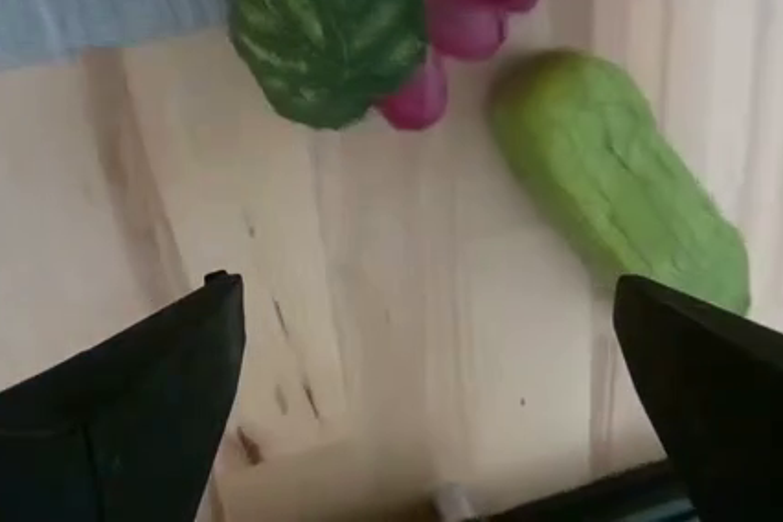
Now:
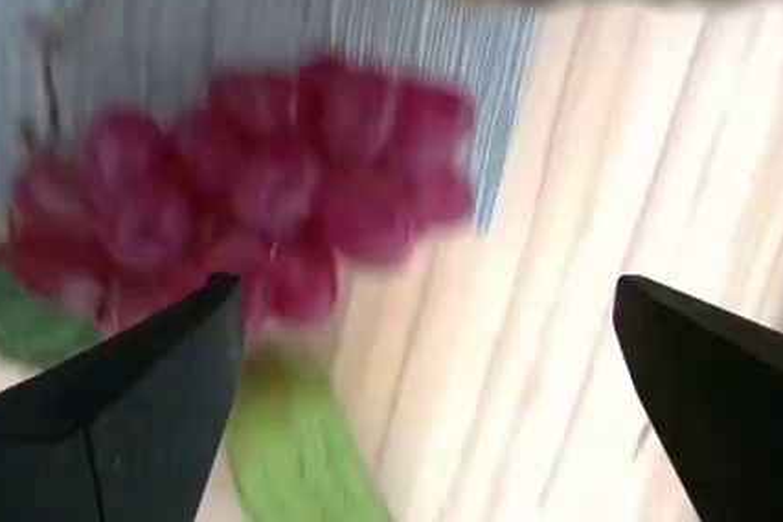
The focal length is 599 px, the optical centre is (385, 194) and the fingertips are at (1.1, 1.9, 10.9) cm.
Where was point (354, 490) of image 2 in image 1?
[658, 151]
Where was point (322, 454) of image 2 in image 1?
[626, 122]
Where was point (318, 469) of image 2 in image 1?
[625, 135]
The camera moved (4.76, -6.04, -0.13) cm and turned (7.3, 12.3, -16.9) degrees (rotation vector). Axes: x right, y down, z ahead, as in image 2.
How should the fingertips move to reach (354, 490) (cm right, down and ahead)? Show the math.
In image 1: (658, 151)
Lens distortion: small
With the camera's turn undone = (658, 151) rotated by (-7.3, -12.3, 16.9) degrees = (507, 285)
Parallax in y = 285 - 490 = -205 px
Pixels from centre = 285 - 194 = 91 px
Depth = (focal length * move down - pixels from centre * move ahead) / parallax = (599 * (-6.04) - 91 * (-0.13)) / (-205) = (-3617.96 - (-11.83)) / (-205) = -3606.13 / (-205) = 17.6 cm
Right of the camera = (x - centre x) * depth / focal length = (354 - 385) * 17.6 / 599 = -0.9 cm
Down from the camera = (y - centre y) * depth / focal length = (490 - 194) * 17.6 / 599 = 8.7 cm
Offset = (right, down, depth) - fingertips = (-0.9, 8.7, 17.6) - (1.1, 1.9, 10.9) = (-2.0, 6.8, 6.7) cm
Would closing now pinch that exact spot? no
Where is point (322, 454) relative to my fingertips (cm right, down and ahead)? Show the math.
In image 1: (626, 122)
Lens distortion: small
With the camera's turn undone = (626, 122) rotated by (-7.3, -12.3, 16.9) degrees = (487, 250)
Parallax in y = 250 - 454 = -204 px
Pixels from centre = 250 - 194 = 56 px
Depth = (focal length * move down - pixels from centre * move ahead) / parallax = (599 * (-6.04) - 56 * (-0.13)) / (-204) = (-3617.96 - (-7.28)) / (-204) = -3610.68 / (-204) = 17.7 cm
Right of the camera = (x - centre x) * depth / focal length = (322 - 385) * 17.7 / 599 = -1.9 cm
Down from the camera = (y - centre y) * depth / focal length = (454 - 194) * 17.7 / 599 = 7.7 cm
Offset = (right, down, depth) - fingertips = (-1.9, 7.7, 17.7) - (1.1, 1.9, 10.9) = (-3.0, 5.8, 6.8) cm
Would closing now pinch that exact spot? no
